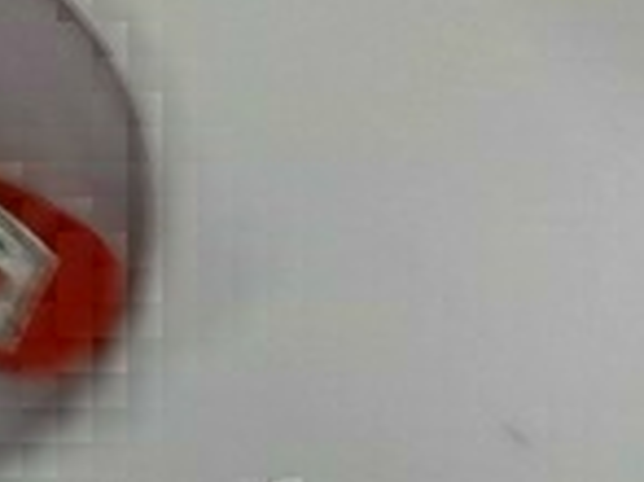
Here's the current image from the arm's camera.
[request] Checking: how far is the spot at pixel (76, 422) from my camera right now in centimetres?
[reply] 52.5 cm.
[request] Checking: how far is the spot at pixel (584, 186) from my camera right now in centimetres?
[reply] 54.6 cm.
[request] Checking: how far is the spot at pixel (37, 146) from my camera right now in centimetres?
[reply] 50.9 cm.
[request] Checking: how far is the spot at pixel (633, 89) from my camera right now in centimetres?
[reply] 54.7 cm.
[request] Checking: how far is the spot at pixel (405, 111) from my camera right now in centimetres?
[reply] 53.7 cm.
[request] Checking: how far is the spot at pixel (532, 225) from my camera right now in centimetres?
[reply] 54.3 cm.
